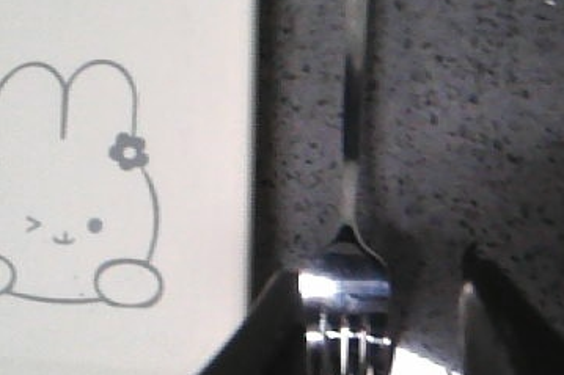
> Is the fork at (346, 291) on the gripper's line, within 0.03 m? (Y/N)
N
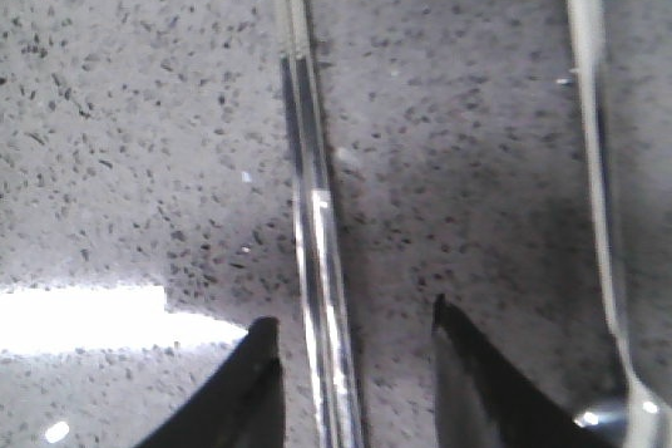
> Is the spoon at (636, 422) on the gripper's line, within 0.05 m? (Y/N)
N
